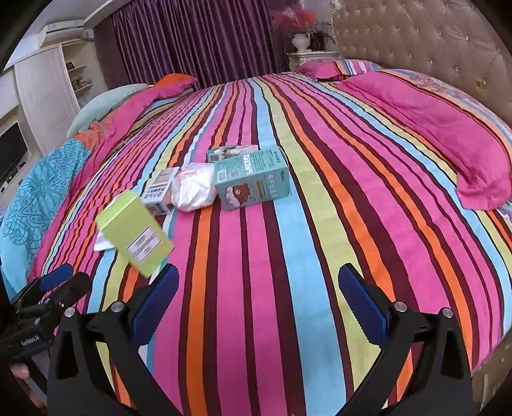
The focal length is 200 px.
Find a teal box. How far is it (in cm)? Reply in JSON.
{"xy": [256, 176], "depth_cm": 21.2}
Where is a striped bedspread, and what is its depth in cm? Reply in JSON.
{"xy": [258, 331], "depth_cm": 14.0}
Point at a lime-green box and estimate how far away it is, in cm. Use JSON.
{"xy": [128, 226], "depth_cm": 16.9}
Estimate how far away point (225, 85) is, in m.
1.11
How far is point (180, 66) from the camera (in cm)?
200.6
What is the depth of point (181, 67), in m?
2.01
